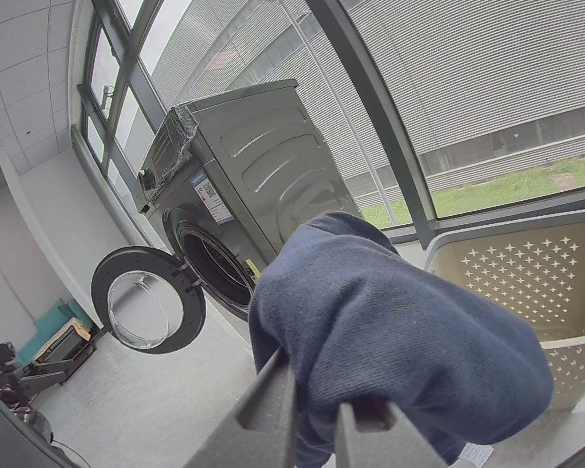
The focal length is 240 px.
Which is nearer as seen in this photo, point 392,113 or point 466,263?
point 466,263

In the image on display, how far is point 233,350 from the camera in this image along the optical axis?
108.3cm

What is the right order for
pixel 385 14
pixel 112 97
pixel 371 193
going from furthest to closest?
pixel 112 97, pixel 371 193, pixel 385 14

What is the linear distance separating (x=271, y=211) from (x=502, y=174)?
0.939 meters

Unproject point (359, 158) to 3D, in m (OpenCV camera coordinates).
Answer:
(0.310, -0.352, 1.026)

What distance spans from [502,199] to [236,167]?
1.055 metres

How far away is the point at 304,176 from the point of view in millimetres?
571

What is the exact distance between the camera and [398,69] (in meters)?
0.714

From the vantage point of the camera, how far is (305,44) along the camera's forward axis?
0.813 meters

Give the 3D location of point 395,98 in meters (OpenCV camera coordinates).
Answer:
(0.407, -0.537, 0.790)

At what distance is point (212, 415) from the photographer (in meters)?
0.775

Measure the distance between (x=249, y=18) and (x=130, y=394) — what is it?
7.250ft

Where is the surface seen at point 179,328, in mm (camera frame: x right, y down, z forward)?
(-439, 365, 836)

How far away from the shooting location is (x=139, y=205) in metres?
0.737

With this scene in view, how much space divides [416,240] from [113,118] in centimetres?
319.2

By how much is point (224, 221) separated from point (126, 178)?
303.0 centimetres

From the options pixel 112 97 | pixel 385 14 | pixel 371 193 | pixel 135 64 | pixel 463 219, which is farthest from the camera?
pixel 112 97

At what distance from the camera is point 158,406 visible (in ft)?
3.101

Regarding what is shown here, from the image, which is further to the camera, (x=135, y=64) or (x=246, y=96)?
(x=135, y=64)

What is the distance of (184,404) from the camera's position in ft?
2.930

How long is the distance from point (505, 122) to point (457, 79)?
24.6 cm

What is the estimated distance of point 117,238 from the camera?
3.494 metres
